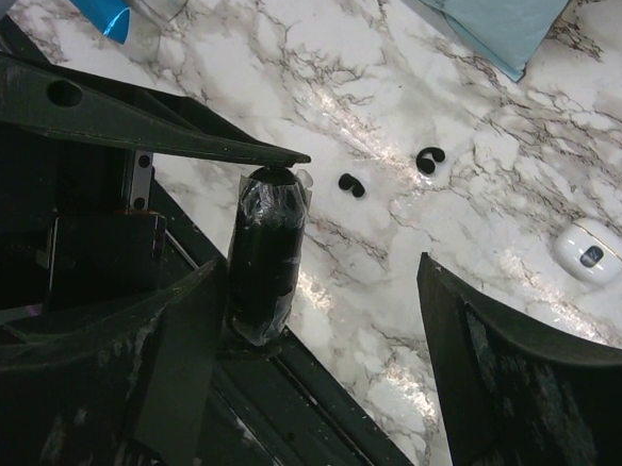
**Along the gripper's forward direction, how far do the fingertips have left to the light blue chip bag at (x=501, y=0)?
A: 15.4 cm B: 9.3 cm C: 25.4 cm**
C

